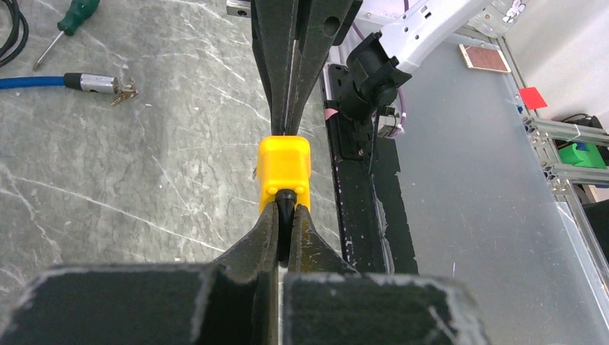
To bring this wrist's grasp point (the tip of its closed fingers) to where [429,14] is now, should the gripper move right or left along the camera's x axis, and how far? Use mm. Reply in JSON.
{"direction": "right", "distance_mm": 165}

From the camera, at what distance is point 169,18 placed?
526 millimetres

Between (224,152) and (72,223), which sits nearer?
(72,223)

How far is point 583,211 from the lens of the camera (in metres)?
0.661

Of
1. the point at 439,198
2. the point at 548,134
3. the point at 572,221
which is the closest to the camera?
the point at 439,198

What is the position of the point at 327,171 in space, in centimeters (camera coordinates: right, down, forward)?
(3.8, -0.5, 50.2)

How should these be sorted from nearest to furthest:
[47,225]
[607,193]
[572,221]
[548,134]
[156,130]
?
[47,225], [156,130], [572,221], [548,134], [607,193]

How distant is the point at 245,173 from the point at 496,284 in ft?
1.487

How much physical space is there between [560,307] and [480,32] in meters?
0.686

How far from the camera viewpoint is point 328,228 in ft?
1.515

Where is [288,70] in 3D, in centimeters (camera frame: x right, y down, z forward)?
(-0.8, -5.5, 16.4)

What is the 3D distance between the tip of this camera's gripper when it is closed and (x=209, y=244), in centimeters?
28.6

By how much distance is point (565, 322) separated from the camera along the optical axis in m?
0.530

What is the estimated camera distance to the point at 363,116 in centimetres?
53.1

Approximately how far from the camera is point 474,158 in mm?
622

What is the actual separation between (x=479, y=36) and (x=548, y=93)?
0.738m

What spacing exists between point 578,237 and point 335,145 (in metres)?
0.549

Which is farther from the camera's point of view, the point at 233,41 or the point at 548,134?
the point at 548,134

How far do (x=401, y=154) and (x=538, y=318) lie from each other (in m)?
0.355

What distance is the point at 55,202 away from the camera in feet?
1.198

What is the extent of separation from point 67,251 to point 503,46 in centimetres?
104.9

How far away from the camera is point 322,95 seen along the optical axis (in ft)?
1.856

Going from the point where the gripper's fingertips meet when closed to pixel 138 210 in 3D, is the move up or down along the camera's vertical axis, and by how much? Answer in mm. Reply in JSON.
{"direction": "down", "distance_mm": 28}

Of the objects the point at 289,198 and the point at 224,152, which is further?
the point at 224,152

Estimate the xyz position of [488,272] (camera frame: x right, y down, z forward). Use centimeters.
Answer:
(31.3, 16.6, 52.0)

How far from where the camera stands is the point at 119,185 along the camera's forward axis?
0.395 m

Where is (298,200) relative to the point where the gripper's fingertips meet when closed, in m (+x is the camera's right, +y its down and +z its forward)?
(0.004, -0.005, 0.001)
